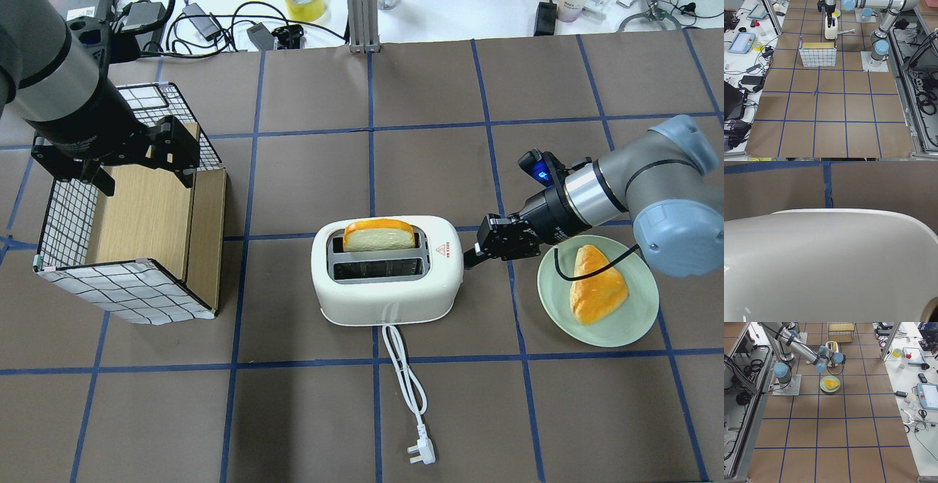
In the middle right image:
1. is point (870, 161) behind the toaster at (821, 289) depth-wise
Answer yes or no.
yes
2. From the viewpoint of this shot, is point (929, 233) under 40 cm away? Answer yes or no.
yes
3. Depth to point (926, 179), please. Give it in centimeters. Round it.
24 cm
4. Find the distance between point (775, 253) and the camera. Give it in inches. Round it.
6 in
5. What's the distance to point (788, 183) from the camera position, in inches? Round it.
14 in
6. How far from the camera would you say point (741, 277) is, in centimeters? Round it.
15 cm
